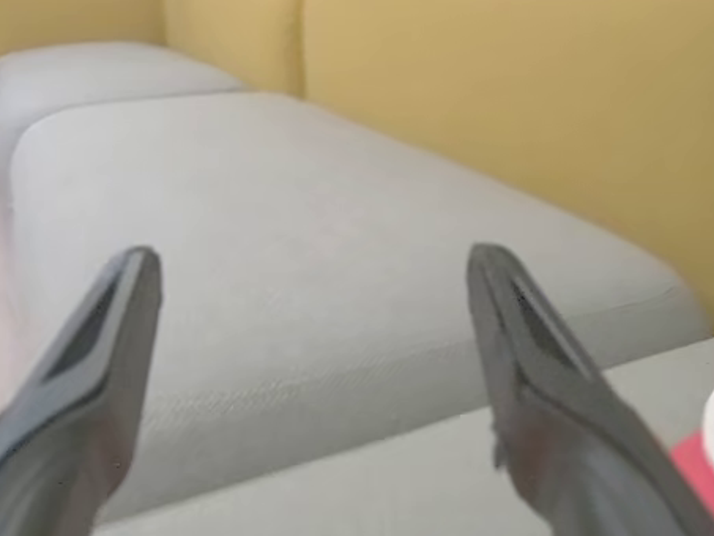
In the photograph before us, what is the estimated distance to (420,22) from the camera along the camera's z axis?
3.814ft

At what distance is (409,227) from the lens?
0.727 metres

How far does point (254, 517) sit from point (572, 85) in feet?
2.254

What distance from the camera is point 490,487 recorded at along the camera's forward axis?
0.372 meters

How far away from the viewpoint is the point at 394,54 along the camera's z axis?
4.069 feet

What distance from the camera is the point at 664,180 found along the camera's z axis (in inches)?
31.18

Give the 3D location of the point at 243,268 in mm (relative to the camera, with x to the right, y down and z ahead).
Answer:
(-96, 0, 645)

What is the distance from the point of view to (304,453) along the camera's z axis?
534mm

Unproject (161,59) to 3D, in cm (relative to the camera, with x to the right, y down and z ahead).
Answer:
(-52.7, -56.4, 201.4)

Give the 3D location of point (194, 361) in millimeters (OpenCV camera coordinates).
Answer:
(-114, 65, 540)

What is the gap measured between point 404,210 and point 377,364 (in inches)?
9.57

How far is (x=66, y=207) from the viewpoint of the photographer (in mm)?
852

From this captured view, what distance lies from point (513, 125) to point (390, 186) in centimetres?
23.7

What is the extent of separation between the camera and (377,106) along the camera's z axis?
133.0 cm

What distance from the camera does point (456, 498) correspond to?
0.365m

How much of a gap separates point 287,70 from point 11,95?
67.5cm

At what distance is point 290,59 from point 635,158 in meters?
0.983

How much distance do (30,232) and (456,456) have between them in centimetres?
66.0
